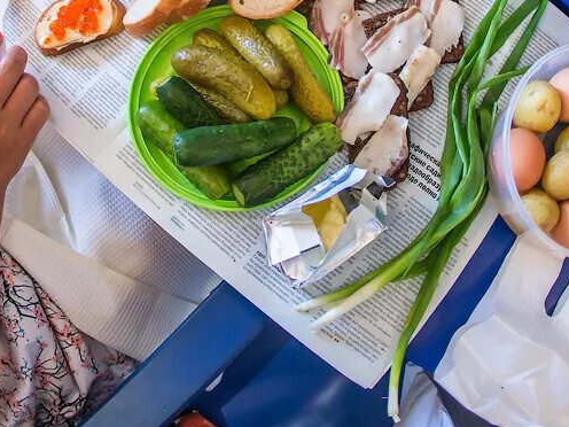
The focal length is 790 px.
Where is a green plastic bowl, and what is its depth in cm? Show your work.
Location: (163, 70)
Endpoints: (135, 146), (321, 45)
Span in the image = sqrt((321 - 135)^2 + (146 - 45)^2) = 212 px
Actual span: about 19.7 cm
Distance from the camera = focal length * actual span / span in the image = 790 * 19.7 / 212 = 73.4 cm
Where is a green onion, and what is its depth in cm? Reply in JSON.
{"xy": [452, 167], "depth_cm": 68.2}
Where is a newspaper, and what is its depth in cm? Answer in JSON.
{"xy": [111, 74], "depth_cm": 75.4}
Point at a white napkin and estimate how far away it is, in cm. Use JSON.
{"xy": [46, 200], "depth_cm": 73.1}
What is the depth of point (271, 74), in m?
0.703
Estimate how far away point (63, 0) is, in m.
0.762
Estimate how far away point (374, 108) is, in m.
0.698
